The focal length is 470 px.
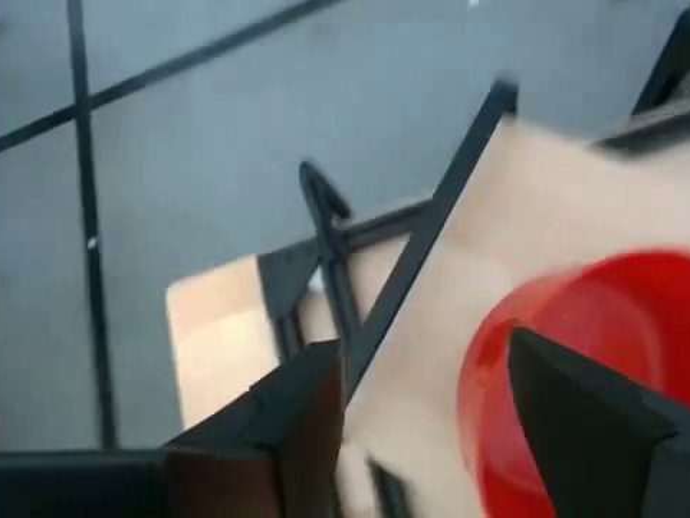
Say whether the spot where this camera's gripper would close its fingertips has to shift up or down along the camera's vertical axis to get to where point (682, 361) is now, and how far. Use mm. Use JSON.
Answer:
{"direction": "down", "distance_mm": 26}

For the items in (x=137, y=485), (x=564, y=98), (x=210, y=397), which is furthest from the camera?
(x=564, y=98)

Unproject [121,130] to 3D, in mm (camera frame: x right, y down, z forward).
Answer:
(-786, -454, 1700)

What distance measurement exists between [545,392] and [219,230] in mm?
1443

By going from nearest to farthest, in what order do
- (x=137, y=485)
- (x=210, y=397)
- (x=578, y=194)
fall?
(x=137, y=485)
(x=578, y=194)
(x=210, y=397)

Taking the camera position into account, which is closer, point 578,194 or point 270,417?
point 270,417

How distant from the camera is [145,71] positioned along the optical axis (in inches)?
68.18

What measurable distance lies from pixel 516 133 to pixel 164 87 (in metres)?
1.69

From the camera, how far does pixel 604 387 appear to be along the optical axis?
70 millimetres

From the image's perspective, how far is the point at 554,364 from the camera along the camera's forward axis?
8.0 cm

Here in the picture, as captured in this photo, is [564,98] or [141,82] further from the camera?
[141,82]

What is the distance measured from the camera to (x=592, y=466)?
68 millimetres

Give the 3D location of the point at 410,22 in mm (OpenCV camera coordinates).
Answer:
(204, -734, 1434)

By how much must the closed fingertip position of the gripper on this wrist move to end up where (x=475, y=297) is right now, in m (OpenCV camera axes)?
(0.050, 0.000, 0.130)

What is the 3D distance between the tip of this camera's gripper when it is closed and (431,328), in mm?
136

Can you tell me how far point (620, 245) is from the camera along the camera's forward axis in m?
0.22

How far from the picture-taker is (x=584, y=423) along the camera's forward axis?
0.230 ft

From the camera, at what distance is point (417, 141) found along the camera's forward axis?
1.33m

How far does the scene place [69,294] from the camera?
5.189 ft

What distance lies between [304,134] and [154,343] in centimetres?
77.6

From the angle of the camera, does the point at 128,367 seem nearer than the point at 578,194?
No

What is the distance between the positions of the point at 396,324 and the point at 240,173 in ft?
4.36

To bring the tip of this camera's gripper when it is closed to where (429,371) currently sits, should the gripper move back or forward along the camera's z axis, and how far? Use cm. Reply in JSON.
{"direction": "forward", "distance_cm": 12.8}

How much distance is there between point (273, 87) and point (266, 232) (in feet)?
1.63

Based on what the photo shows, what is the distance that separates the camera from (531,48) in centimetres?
128.9

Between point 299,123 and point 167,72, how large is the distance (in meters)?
0.60

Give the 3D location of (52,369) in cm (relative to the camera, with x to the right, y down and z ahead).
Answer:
(-92.5, 35.0, 153.1)
